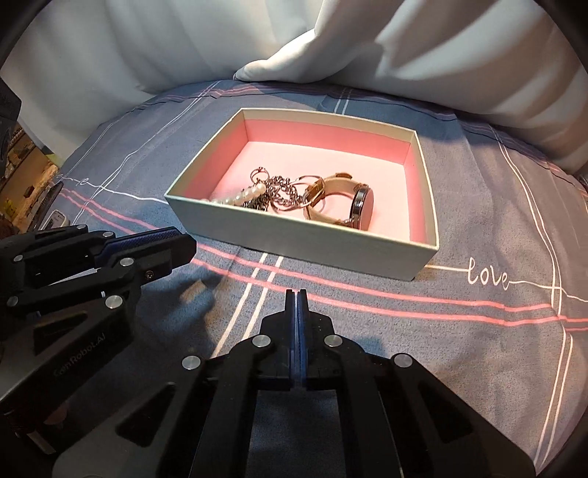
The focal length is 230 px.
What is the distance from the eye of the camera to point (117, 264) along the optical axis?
82 millimetres

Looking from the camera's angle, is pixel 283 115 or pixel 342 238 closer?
pixel 342 238

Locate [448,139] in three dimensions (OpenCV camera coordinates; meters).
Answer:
(0.225, -0.143, 0.248)

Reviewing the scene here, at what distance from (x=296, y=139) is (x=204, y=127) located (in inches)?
6.43

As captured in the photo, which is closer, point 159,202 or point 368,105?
point 159,202

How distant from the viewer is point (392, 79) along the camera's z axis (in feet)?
0.84

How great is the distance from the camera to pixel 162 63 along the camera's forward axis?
363mm

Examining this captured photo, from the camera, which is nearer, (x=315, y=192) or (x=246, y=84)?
(x=315, y=192)

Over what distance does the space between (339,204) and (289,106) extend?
209 millimetres

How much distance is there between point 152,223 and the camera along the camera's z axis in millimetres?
197

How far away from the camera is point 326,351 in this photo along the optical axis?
7.5cm

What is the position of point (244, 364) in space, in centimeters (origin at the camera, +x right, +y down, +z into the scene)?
(-1.6, 4.2, 6.5)

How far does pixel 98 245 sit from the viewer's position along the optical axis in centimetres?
9.3

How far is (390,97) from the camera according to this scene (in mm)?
313

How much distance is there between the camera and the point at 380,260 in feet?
0.47

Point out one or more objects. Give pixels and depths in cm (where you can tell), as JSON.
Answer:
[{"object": "dark chain", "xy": [279, 195]}, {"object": "white pillow", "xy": [404, 47]}, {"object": "sheet", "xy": [489, 276]}, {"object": "watch", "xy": [352, 206], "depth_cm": 15.6}, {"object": "pearl bracelet", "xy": [246, 195]}]

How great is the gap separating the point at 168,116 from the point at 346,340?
19.23 inches

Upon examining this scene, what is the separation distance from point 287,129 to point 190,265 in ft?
0.59
